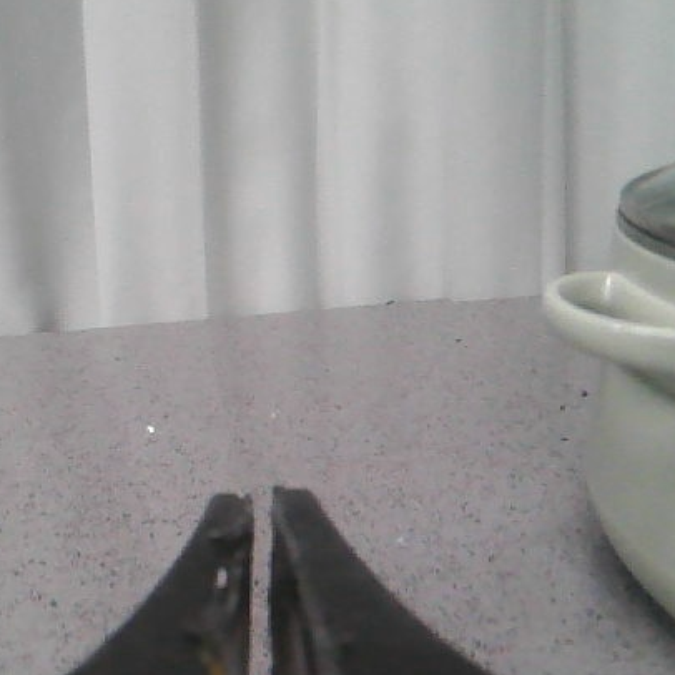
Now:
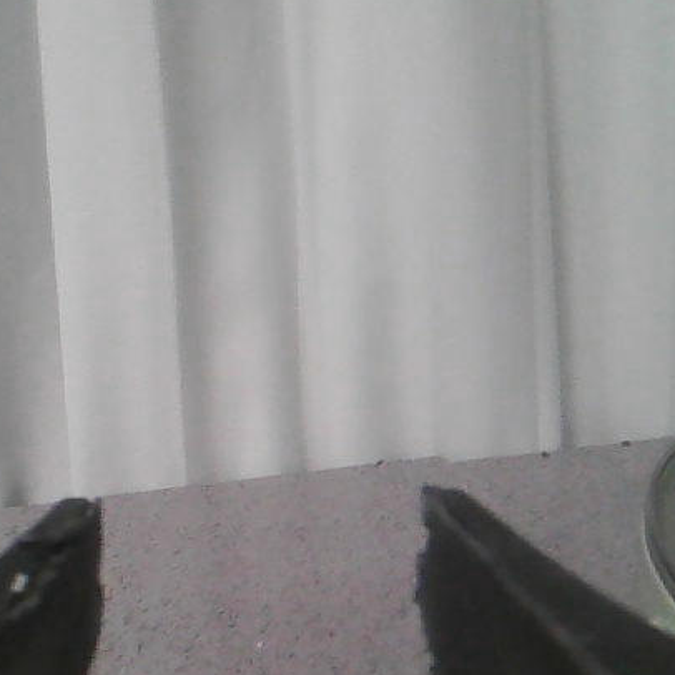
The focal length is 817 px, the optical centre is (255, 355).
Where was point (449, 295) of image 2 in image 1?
[463, 134]
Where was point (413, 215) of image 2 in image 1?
[431, 52]
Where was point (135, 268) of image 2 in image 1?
[163, 100]
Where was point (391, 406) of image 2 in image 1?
[404, 248]
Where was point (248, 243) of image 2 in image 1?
[272, 81]
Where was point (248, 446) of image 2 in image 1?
[267, 284]
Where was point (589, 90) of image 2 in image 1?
out of view
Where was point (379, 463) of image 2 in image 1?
[390, 302]
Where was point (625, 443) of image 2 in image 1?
hidden
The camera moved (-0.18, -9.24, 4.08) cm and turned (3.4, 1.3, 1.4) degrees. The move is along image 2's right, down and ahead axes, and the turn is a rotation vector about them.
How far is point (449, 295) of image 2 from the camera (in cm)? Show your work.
In image 1: (463, 134)
Lens distortion: small
Corrected for the turn = (463, 134) rotated by (-3.4, -1.3, -1.4) degrees = (436, 182)
Disparity in y = 182 - 295 = -113 px
Pixels from centre = 182 - 355 = -173 px
Depth = (focal length * move down - pixels from centre * move ahead) / disparity = (817 * (-9.24) - (-173) * 4.08) / (-113) = (-7549.08 - (-705.84)) / (-113) = -6843.24 / (-113) = 60.6 cm
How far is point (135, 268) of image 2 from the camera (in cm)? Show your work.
In image 1: (163, 100)
Lens distortion: small
Corrected for the turn = (163, 100) rotated by (-3.4, -1.3, -1.4) degrees = (140, 154)
Disparity in y = 154 - 268 = -114 px
Pixels from centre = 154 - 355 = -201 px
Depth = (focal length * move down - pixels from centre * move ahead) / disparity = (817 * (-9.24) - (-201) * 4.08) / (-114) = (-7549.08 - (-820.08)) / (-114) = -6729 / (-114) = 59.0 cm
